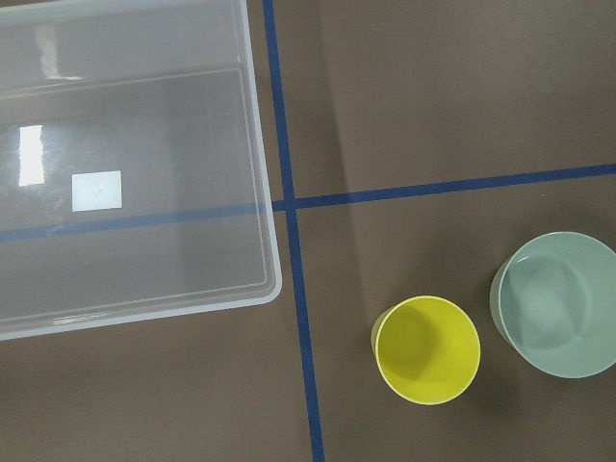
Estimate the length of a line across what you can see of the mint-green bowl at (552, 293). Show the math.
Physical span ≈ 12.0 cm
Opposite edges: (552, 233), (552, 374)
Span in the image = 374 − 233 = 141 px
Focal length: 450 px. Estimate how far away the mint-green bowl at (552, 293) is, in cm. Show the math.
Distance = focal length × physical span / span in the image = 450 × 12.0 / 141 = 38.3 cm
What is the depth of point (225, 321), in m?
0.402
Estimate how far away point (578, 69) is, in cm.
44.5
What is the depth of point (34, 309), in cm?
39.9
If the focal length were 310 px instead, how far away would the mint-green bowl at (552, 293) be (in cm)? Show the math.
Distance = focal length × physical span / span in the image = 310 × 12.0 / 141 = 26.4 cm
